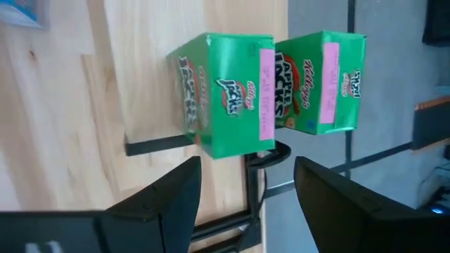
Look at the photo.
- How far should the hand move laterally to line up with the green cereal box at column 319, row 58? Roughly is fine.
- Right by 5 cm
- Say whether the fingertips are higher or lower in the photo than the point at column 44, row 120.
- Lower
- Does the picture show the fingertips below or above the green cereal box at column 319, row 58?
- Below
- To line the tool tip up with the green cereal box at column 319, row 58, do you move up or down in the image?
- Up
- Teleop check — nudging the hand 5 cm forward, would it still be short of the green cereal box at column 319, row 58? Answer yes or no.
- Yes
